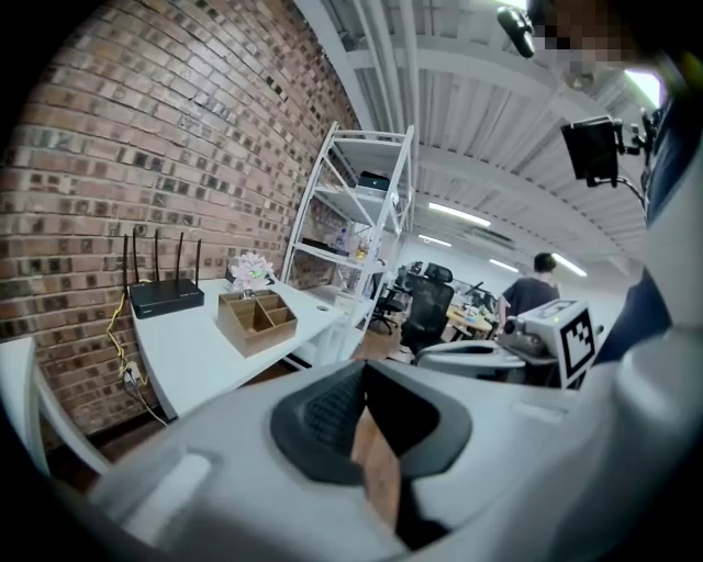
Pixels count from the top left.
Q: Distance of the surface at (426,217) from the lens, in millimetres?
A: 4089mm
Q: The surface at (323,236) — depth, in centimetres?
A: 150.8cm
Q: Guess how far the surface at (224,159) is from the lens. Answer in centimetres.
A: 50.8cm
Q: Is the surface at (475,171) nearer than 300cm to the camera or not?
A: Yes
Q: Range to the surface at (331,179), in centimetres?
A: 126.5cm
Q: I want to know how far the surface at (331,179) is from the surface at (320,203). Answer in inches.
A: 9.4in
